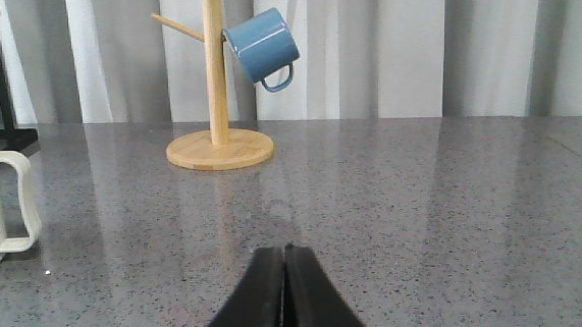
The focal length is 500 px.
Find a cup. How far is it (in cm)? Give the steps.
Pixel: (262, 44)
Endpoints: (242, 64), (293, 39)
Size in pixels = sqrt((293 - 242)**2 + (64 - 39)**2) = 57 px
Real size ~ 6.4 cm
Depth = focal length * real size / size in pixels = 500 * 6.4 / 57 = 56.1 cm
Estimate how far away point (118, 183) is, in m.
0.53
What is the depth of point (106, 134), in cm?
70.5
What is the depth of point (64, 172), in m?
0.57
